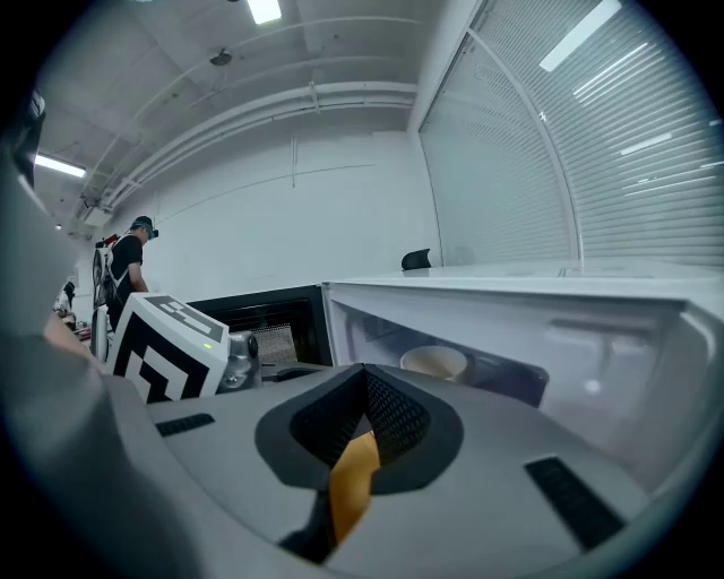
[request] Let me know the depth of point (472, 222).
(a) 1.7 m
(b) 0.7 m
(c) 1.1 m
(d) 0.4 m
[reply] (c)
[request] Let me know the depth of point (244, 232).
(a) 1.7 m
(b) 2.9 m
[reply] (a)
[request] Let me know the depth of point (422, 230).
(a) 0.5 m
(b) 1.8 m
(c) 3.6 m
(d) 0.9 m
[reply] (b)
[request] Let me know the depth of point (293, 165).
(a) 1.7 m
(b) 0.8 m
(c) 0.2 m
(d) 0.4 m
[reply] (a)
